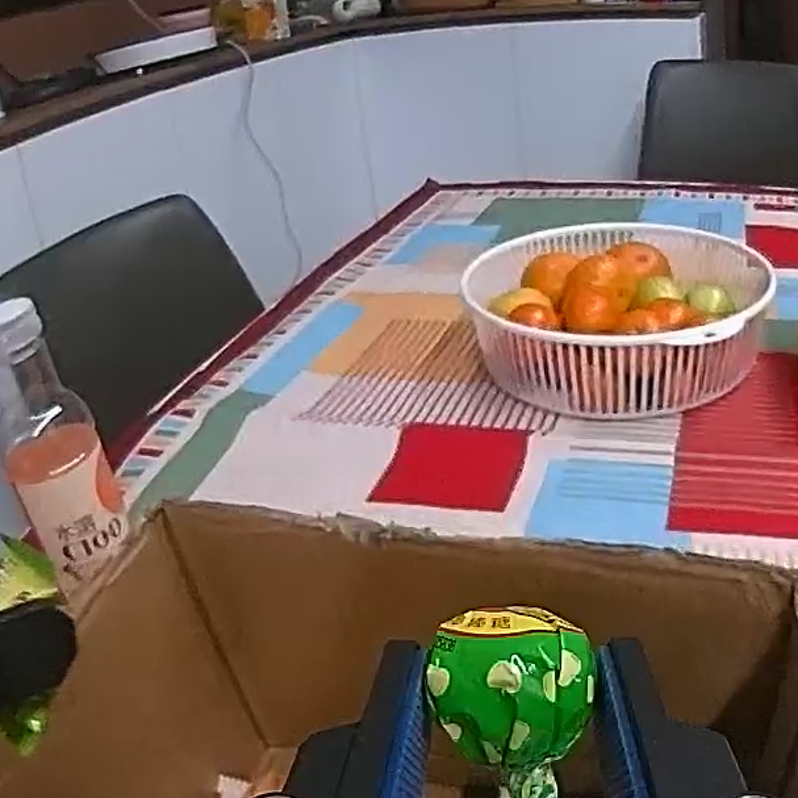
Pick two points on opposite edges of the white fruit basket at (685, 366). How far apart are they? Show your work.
Physical size ≈ 21.5 cm
Edge pixels: (472, 320), (765, 320)
Size in pixels = 765 - 472 = 293 px
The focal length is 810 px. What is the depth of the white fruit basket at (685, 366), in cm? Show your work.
Depth = focal length · physical size / size in pixels = 810 · 21.5 / 293 = 59.4 cm
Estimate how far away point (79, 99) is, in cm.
110.9
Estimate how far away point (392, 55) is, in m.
1.909
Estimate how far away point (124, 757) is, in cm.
25.6
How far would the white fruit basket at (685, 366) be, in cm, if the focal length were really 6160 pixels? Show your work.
Depth = focal length · physical size / size in pixels = 6160 · 21.5 / 293 = 452.0 cm
